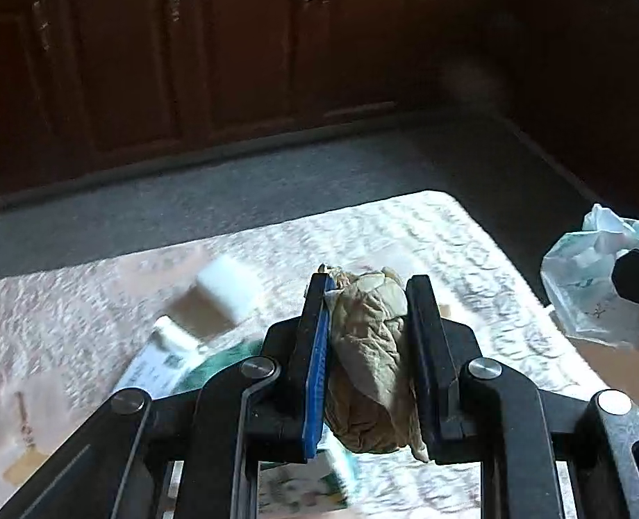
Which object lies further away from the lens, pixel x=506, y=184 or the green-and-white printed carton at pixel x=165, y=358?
Ranking pixel x=506, y=184 and the green-and-white printed carton at pixel x=165, y=358 by depth, the farther comes out as pixel x=506, y=184.

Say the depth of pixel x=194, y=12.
Pixel x=194, y=12 sits 41 inches from the camera.

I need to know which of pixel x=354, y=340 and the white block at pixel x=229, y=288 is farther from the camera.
Between the white block at pixel x=229, y=288 and pixel x=354, y=340, the one that lies farther from the camera is the white block at pixel x=229, y=288.

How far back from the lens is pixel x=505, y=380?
In camera coordinates, pixel x=505, y=380 has a depth of 3 inches.

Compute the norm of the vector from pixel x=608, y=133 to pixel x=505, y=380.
The segment joining pixel x=608, y=133 and pixel x=505, y=380 has a length of 57 inches.

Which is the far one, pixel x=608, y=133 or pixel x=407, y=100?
For pixel x=608, y=133 versus pixel x=407, y=100, the deeper object is pixel x=407, y=100.

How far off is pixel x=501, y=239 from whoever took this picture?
The distance between the camera and pixel x=501, y=239 comes out to 48 inches.

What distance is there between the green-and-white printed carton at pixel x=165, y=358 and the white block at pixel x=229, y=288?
In the real scene, the green-and-white printed carton at pixel x=165, y=358 and the white block at pixel x=229, y=288 are separated by 3 inches, point to point.

